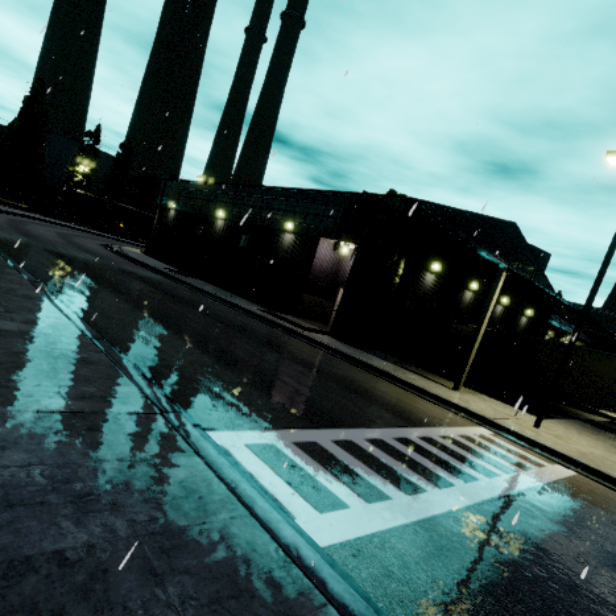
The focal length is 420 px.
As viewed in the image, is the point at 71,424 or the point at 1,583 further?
the point at 71,424

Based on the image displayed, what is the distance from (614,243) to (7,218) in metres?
43.6

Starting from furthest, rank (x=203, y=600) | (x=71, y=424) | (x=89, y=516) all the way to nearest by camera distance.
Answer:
(x=71, y=424) > (x=89, y=516) > (x=203, y=600)

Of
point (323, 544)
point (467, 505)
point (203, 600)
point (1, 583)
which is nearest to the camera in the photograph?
point (1, 583)

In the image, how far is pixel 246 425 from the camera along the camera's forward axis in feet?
24.5

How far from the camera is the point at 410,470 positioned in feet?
26.0

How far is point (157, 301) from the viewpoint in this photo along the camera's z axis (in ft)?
59.6

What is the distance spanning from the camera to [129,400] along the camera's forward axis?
625 centimetres

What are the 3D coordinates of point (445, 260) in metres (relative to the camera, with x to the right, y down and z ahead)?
(8.01, -2.67, 25.59)

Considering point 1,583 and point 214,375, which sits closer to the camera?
point 1,583

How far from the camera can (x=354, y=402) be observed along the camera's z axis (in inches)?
457

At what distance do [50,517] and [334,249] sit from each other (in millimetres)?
21920

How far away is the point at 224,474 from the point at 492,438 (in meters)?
10.4

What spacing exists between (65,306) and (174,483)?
26.7 ft

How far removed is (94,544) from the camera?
322 centimetres

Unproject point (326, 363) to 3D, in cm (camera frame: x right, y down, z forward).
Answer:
(69, 221, 1632)

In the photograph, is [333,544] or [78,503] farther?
[333,544]

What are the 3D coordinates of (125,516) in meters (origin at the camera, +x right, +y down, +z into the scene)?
(-1.69, 1.93, 3.68)

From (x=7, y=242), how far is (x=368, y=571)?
2468 cm

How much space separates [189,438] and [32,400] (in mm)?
2080

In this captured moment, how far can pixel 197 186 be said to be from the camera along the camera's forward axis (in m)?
38.1

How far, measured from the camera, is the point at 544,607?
489cm

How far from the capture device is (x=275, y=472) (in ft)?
19.8
